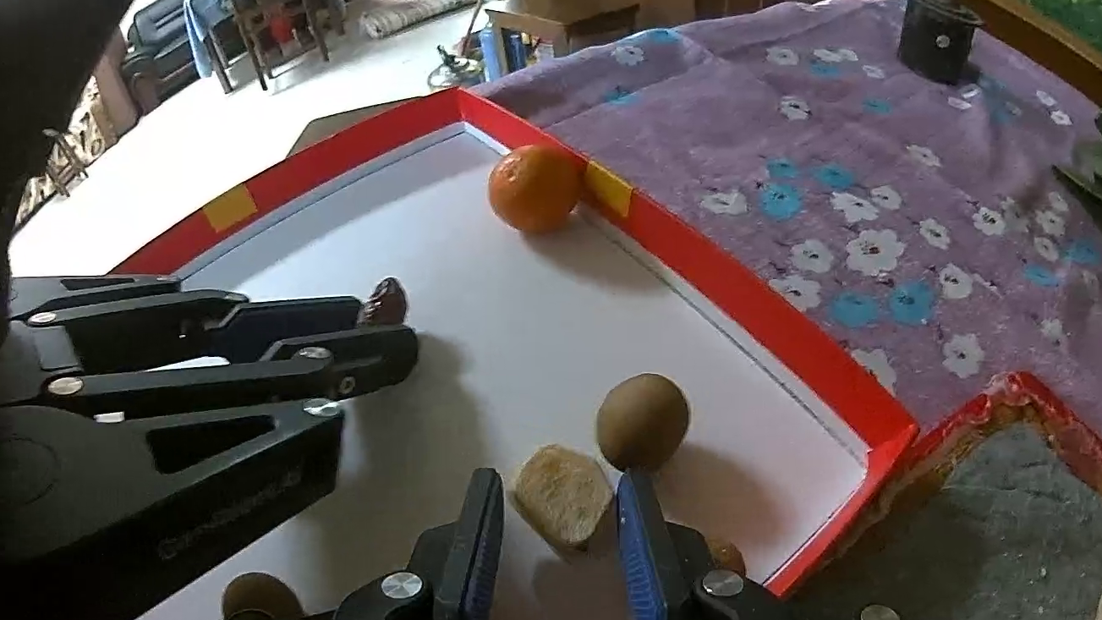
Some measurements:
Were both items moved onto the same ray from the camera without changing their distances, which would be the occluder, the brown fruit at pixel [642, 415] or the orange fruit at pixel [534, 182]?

The brown fruit

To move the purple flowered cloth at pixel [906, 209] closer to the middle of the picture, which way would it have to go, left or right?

Left

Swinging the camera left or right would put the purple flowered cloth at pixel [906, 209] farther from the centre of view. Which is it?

Left

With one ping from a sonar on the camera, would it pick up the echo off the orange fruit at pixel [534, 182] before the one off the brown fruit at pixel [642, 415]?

No

